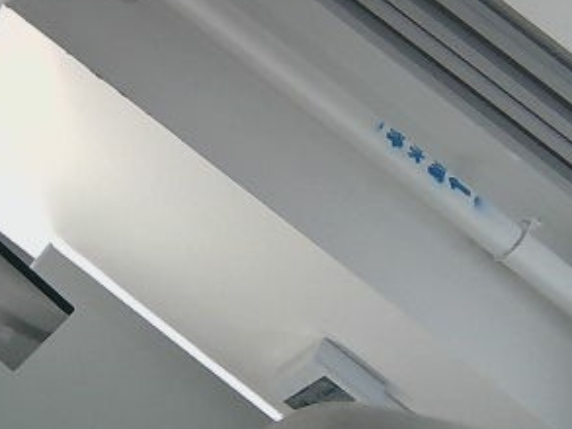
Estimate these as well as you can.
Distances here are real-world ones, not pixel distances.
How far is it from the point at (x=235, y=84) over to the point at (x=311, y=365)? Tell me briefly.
About 0.86 meters apart.
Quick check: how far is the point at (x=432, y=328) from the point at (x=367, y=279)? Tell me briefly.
I'd say 0.22 meters.
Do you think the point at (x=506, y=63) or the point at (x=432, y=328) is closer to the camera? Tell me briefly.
Should be the point at (x=506, y=63).
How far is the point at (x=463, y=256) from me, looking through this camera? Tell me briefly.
I'd estimate 2.76 meters.
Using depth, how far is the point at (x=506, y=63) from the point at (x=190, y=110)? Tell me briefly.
Straight line: 2.03 meters.
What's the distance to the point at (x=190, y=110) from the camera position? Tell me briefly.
Close to 2.51 meters.
